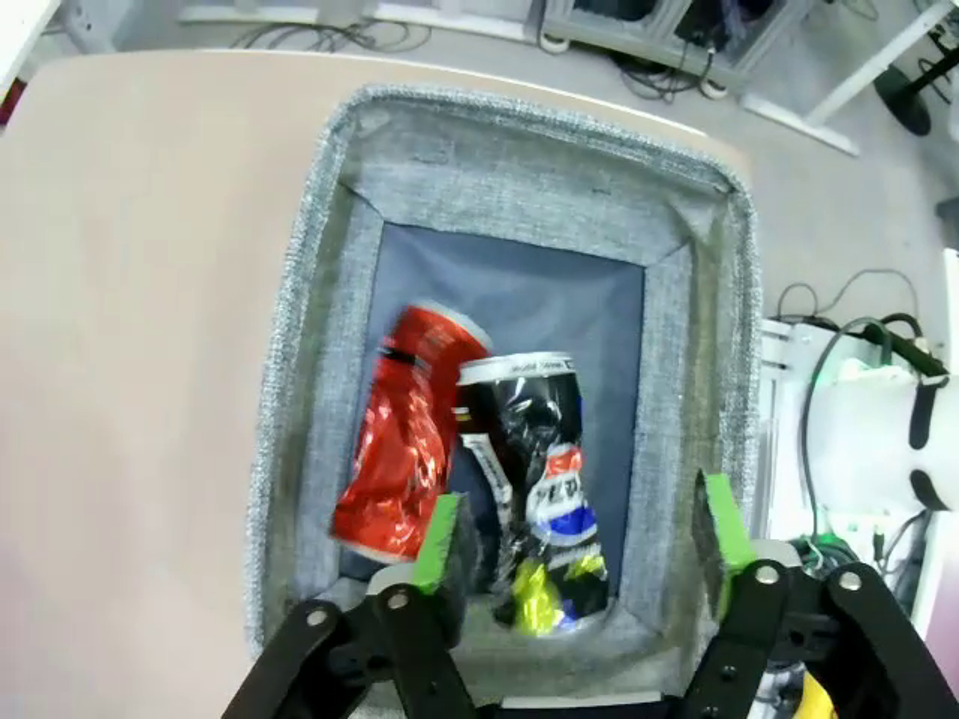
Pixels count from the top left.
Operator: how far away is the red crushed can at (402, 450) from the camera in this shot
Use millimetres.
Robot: 255 mm
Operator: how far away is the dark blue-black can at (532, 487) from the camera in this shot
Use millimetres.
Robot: 229 mm
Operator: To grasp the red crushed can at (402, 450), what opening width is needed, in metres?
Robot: 0.046 m
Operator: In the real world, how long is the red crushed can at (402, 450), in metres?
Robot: 0.123 m
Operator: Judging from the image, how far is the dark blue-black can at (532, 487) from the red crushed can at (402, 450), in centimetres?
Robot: 6.6 cm
